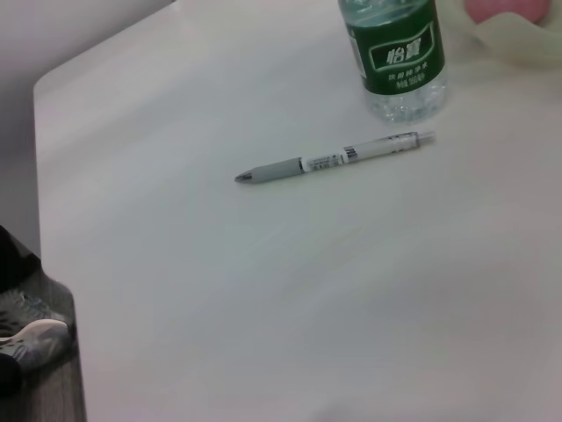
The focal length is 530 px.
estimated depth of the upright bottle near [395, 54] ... 34.9 cm
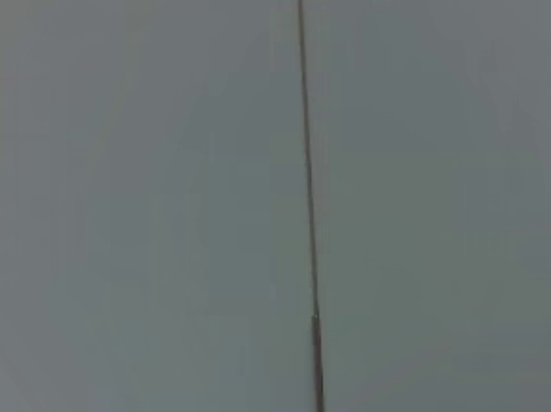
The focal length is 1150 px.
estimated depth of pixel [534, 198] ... 41.4 cm
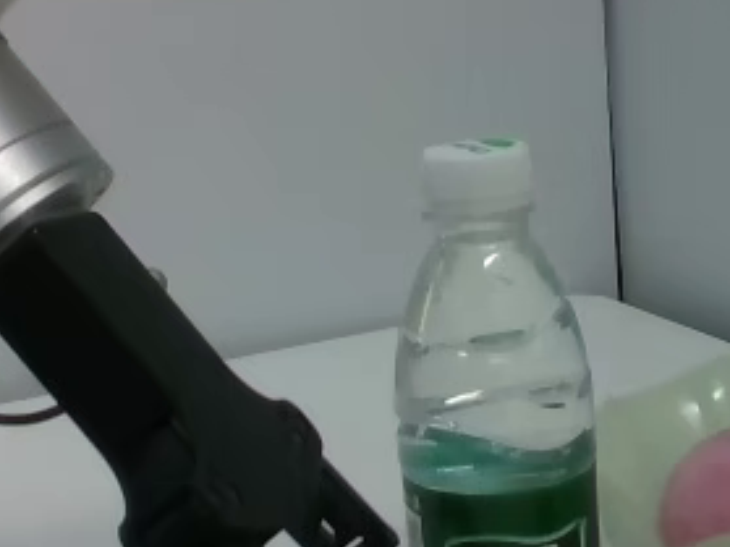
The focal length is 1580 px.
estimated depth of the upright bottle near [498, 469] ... 45.4 cm
